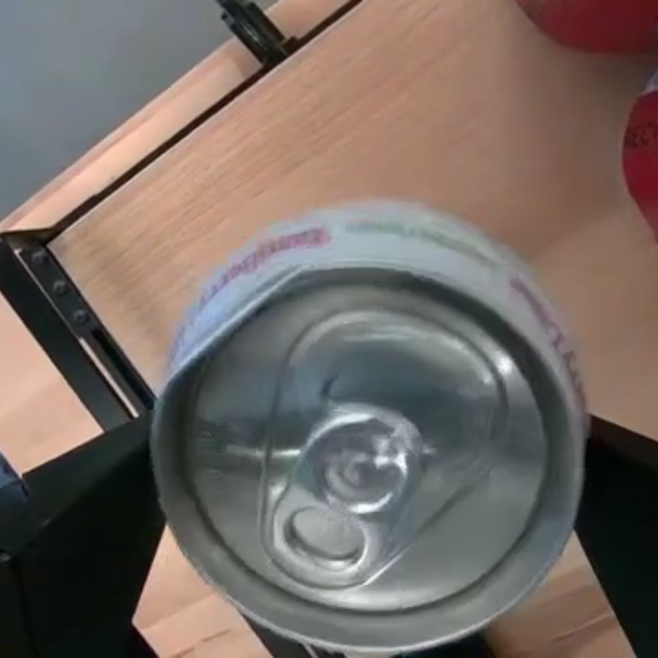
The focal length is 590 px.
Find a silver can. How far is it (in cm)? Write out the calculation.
Location: (370, 426)
Endpoints: (158, 405), (584, 447)
Apparent span = √((584 − 158)² + (447 − 405)²) = 428 px
Physical span ≈ 5.7 cm
Distance from the camera = focal length × physical span ÷ apparent span = 590 × 5.7 ÷ 428 = 7.9 cm
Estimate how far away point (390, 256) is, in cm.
7.5
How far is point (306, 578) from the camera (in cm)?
8.4
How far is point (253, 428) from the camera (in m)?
0.08
